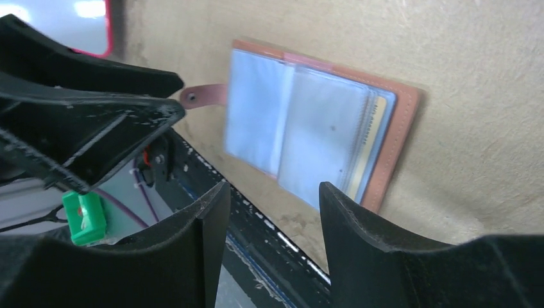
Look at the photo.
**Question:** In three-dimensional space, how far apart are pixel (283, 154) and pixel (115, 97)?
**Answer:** roughly 12.0 cm

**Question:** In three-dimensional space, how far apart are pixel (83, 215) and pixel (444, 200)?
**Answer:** roughly 84.8 cm

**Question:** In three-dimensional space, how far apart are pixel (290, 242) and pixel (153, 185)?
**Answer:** roughly 30.0 cm

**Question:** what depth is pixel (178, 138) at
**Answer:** roughly 35.7 cm

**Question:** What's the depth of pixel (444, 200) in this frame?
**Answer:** roughly 15.0 cm

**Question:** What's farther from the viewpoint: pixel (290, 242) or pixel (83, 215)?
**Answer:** pixel (83, 215)

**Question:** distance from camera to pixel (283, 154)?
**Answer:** roughly 21.8 cm

